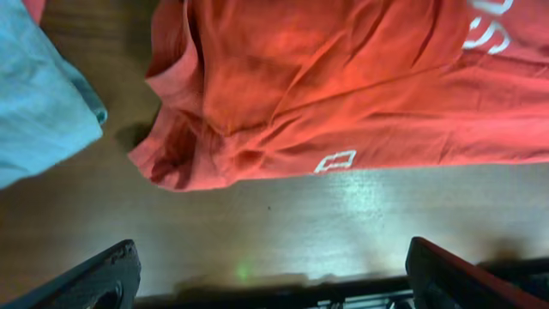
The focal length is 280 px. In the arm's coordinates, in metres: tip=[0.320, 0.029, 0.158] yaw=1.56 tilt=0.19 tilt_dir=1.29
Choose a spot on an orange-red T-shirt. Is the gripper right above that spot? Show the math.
Orange-red T-shirt: pixel (307, 87)
Going straight down, the gripper lands at: (245, 125)
Error right in the picture ≈ 0.049 m
Error up in the picture ≈ 0.021 m
Picture right, in the arm's axes = (cos(yaw), sin(yaw)) = (cos(1.56), sin(1.56)) = (0.011, 1.000)
Picture up, in the arm's axes = (-sin(yaw), cos(yaw)) = (-1.000, 0.011)
Move = error right · picture right + error up · picture up = 0.049 · (0.011, 1.000) + 0.021 · (-1.000, 0.011) = (-0.020, 0.049) m
New position = tip + move = (0.320, 0.029) + (-0.020, 0.049) = (0.300, 0.078) m
Distance to move = √((-0.020)² + 0.049²) = 0.053 m
Lined up (within 0.02 m)? 0.053 ≥ 0.02, so no
